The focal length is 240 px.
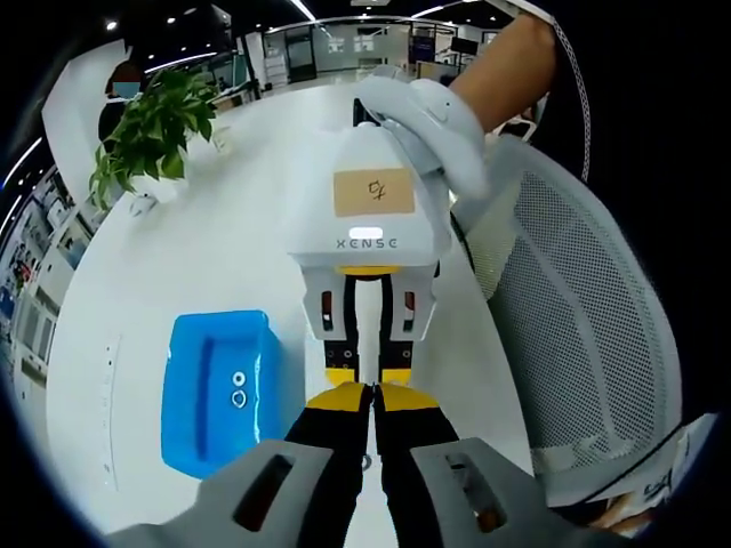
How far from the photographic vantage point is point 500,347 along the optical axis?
0.749 feet

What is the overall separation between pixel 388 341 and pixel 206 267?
312 millimetres

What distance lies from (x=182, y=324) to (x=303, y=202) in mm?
235

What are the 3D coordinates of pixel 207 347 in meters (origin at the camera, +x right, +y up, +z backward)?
(-0.195, -0.087, -0.231)

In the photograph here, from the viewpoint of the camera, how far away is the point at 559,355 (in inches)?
7.82

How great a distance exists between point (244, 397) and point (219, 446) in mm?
68

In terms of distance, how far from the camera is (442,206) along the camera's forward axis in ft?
0.31

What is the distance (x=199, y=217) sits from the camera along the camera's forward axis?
39.0cm

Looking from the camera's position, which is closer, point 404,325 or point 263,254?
point 404,325

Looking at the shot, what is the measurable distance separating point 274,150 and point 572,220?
2.130 ft

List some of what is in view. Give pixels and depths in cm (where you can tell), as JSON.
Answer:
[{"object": "container", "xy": [194, 399], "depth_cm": 18.8}, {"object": "mesh office chair", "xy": [570, 331]}]

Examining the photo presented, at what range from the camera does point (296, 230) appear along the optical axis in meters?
0.08

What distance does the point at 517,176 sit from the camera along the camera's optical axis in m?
0.25

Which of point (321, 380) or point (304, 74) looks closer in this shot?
point (321, 380)

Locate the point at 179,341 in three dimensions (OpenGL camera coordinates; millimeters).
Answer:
(-206, -72, -194)

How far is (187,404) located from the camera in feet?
0.57

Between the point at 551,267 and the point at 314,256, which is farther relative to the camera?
the point at 551,267

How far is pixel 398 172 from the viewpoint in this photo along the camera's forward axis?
73mm
